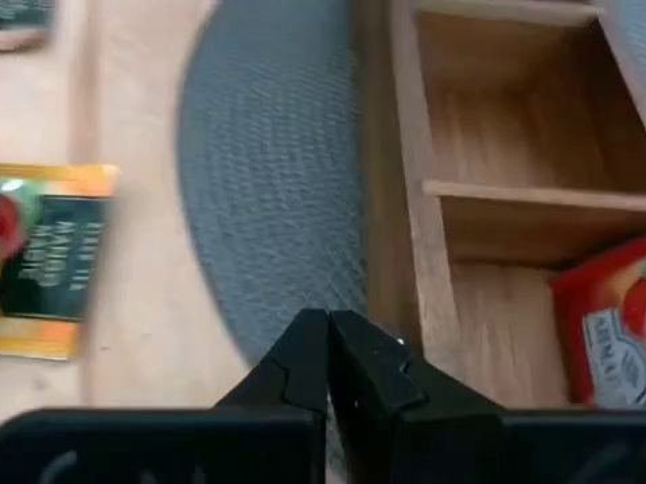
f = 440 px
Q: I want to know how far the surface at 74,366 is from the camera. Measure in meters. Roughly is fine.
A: 0.12 meters.
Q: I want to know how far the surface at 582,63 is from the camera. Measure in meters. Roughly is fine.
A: 0.17 meters.
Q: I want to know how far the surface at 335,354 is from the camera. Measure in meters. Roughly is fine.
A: 0.09 meters.
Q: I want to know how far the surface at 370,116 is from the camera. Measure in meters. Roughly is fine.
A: 0.16 meters.
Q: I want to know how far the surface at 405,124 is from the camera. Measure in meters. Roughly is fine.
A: 0.13 meters.
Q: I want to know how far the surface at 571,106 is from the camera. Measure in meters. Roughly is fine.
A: 0.17 meters.
